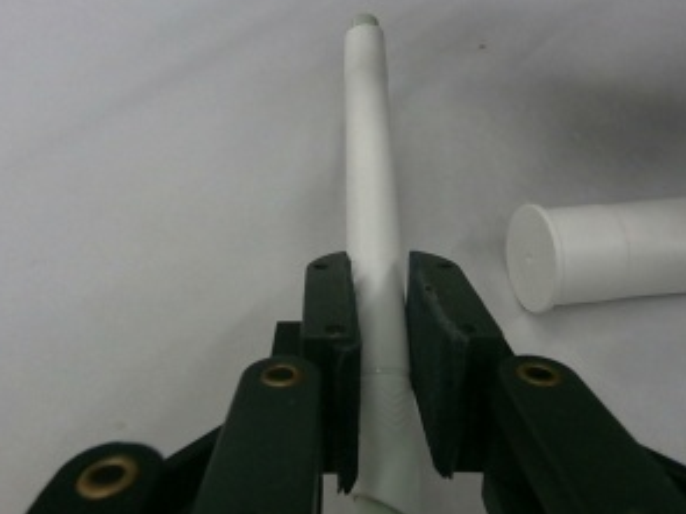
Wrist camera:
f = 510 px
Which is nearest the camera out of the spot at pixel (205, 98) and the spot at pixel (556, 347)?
The spot at pixel (556, 347).
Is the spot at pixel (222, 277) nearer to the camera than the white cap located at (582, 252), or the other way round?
The white cap located at (582, 252).
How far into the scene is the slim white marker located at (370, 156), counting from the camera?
Roughly 0.12 meters.
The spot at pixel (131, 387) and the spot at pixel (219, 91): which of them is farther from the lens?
The spot at pixel (219, 91).
